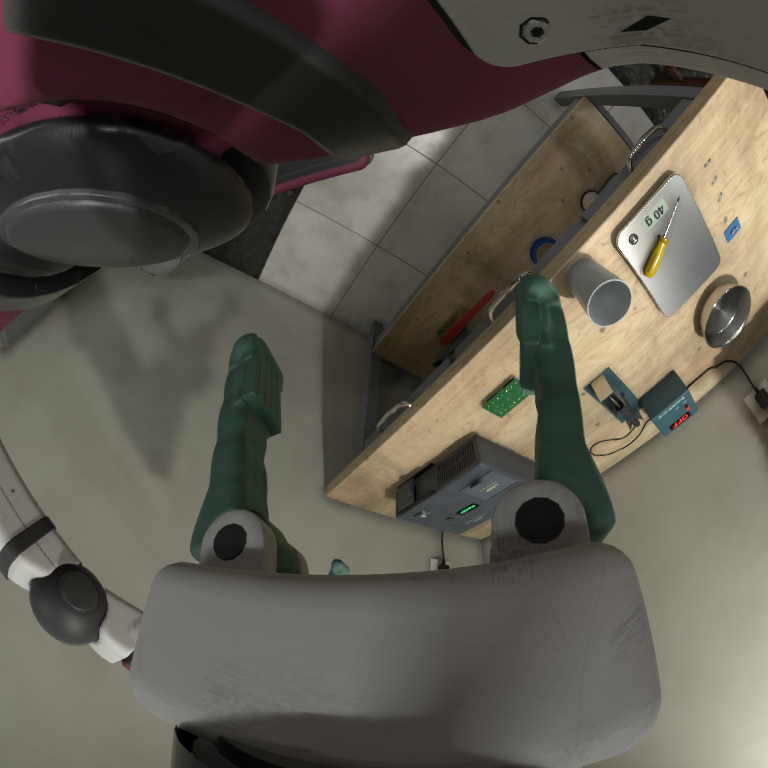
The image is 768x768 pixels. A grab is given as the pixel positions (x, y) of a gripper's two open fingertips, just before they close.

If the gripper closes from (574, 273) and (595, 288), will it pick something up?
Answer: Yes

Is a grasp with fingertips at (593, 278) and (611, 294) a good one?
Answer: No

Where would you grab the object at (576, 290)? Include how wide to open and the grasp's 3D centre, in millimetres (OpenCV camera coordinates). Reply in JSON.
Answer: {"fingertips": [[570, 297], [609, 261]], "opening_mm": 78, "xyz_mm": [282, -143, 387]}

